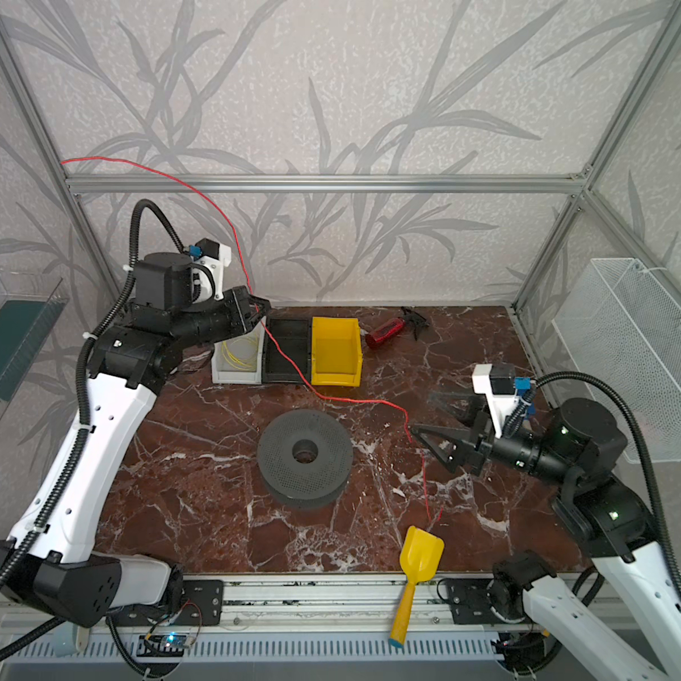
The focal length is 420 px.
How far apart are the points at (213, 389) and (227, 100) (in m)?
0.650
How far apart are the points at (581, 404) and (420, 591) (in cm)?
49.9
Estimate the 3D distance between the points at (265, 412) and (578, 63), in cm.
96.1
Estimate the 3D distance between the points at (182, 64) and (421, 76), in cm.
46.4
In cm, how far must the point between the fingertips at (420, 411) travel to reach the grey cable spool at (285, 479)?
35.0
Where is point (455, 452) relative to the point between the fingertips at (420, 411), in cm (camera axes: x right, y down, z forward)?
2.8, 4.4, -6.2
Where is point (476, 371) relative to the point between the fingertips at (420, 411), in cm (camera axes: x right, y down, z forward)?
4.8, -6.5, -8.1
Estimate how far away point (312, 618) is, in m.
0.744
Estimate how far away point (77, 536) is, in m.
0.398
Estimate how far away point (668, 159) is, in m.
0.782
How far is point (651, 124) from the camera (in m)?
0.809
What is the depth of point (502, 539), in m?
0.826
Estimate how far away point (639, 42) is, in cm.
77.3
